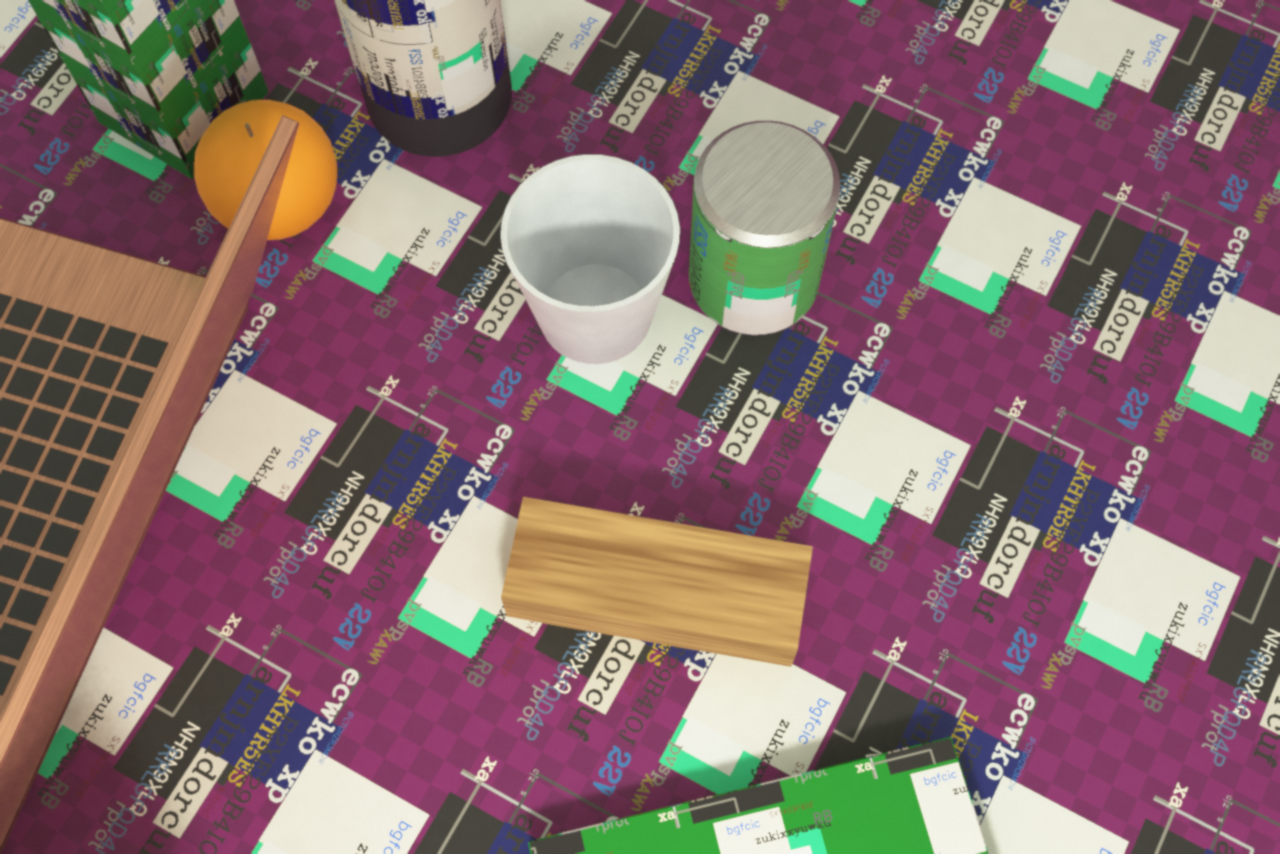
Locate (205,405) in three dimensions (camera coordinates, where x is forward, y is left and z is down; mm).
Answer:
(863, 240, -12)

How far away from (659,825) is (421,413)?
26.1cm

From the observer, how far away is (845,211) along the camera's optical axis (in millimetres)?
907

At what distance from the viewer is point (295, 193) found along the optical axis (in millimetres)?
850

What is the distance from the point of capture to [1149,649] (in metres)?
0.809

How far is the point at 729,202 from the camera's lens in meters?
0.784

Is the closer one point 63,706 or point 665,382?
point 63,706

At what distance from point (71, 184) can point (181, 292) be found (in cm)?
10.9

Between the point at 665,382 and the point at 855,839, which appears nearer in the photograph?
the point at 855,839

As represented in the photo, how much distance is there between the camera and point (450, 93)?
0.867 m

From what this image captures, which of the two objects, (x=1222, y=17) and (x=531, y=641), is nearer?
(x=531, y=641)

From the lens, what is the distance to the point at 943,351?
87.4 centimetres

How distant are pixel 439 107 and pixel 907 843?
1.528 feet

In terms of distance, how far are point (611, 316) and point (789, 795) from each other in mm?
252

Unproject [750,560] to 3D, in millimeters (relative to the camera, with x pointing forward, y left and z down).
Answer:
(790, -56, 67)

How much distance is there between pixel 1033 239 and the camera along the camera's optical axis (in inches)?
35.44

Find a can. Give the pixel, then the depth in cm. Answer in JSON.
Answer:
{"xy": [761, 225], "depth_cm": 77.9}

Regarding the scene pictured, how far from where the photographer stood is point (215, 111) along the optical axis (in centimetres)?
89.9
